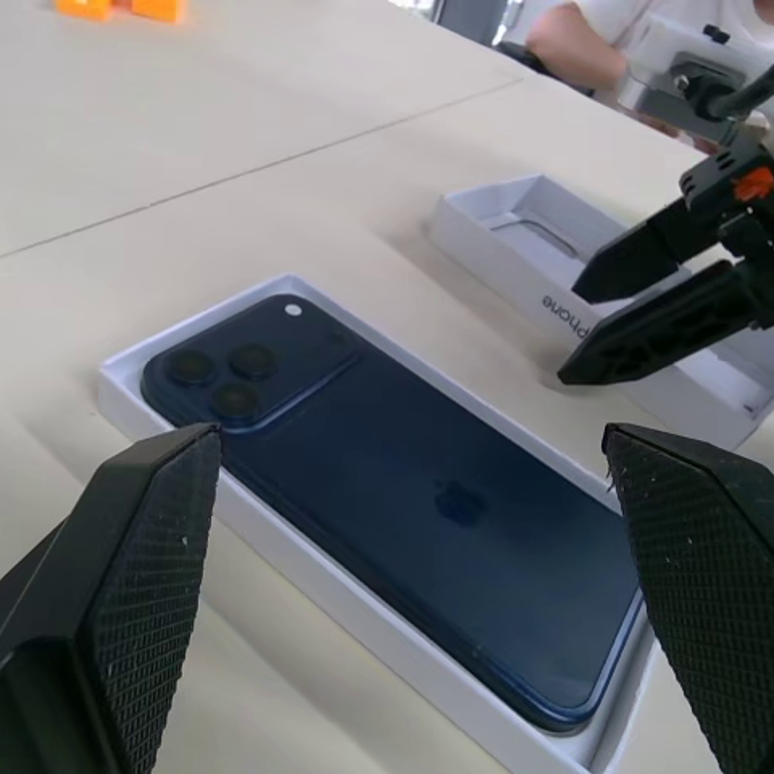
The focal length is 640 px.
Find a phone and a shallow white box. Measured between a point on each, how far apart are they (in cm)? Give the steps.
Phone: at (470, 536), depth ≈ 18.2 cm
Shallow white box: at (529, 750), depth ≈ 14.8 cm
Difference across the image ≈ 4.4 cm
Depth difference = 18.2 - 14.8 = 3.4 cm
Straight-line distance = sqrt(difference across the image^2 + depth difference^2) = sqrt(4.4^2 + 3.4^2) = 5.6 cm
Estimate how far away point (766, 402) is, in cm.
29.3
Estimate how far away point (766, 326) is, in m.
0.214
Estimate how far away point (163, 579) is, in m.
0.076
